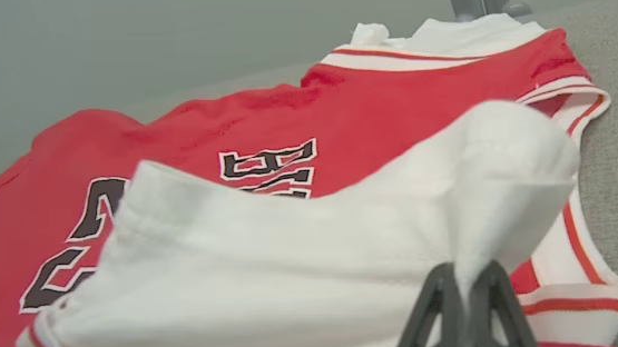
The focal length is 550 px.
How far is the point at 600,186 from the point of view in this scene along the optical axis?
196 mm

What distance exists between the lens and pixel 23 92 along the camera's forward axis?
36.99 inches

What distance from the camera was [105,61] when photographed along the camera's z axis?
0.853 metres

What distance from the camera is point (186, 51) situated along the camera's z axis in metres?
0.800

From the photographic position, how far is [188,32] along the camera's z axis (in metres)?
0.778

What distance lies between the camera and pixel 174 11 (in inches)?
30.14

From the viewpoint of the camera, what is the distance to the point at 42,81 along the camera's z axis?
912mm

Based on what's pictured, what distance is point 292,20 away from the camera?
722mm

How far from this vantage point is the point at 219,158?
0.322 m
